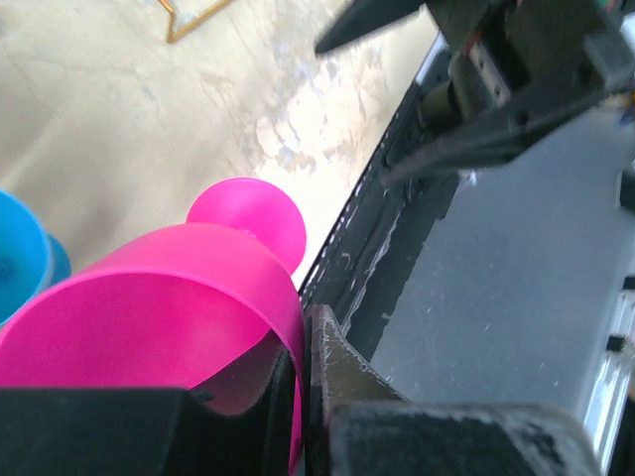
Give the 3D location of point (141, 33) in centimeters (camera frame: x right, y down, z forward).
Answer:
(-17.0, -19.8, 41.8)

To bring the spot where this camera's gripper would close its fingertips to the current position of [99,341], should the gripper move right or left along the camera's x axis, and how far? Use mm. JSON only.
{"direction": "left", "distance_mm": 69}

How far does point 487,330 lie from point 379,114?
319 mm

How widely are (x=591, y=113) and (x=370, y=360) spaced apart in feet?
1.890

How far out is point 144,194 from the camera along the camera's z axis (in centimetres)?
40.7

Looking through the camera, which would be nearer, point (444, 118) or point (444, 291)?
point (444, 118)

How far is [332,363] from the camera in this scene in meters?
0.093

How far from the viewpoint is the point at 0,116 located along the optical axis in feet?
1.198

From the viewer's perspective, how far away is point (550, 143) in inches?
25.50

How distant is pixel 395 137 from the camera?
20.87 inches

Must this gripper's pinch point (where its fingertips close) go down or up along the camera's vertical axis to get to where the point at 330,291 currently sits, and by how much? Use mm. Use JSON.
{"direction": "down", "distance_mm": 33}

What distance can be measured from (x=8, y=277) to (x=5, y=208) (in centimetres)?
9.6

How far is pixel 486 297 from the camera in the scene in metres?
0.567

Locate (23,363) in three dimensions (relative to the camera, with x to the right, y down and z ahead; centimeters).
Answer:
(-7.8, 3.3, 11.5)

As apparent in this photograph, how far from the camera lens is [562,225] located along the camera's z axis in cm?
64.4

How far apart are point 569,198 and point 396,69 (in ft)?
1.151

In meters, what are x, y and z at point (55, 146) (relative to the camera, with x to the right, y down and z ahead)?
(-0.230, -0.080, 0.380)

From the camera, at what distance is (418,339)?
514mm

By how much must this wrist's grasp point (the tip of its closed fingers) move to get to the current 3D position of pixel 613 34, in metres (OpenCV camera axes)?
(0.119, -0.107, 0.015)

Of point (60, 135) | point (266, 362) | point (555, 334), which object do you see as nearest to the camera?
point (266, 362)

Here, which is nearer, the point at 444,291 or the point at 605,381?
the point at 444,291

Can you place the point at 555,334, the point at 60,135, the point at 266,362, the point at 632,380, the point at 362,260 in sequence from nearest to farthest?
the point at 266,362 → the point at 60,135 → the point at 362,260 → the point at 555,334 → the point at 632,380

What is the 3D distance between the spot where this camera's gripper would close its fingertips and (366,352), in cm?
35.5

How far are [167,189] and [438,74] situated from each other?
15.04 inches

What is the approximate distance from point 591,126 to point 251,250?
0.763m

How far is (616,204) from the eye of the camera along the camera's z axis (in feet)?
2.317

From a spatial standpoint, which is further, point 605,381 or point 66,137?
point 605,381
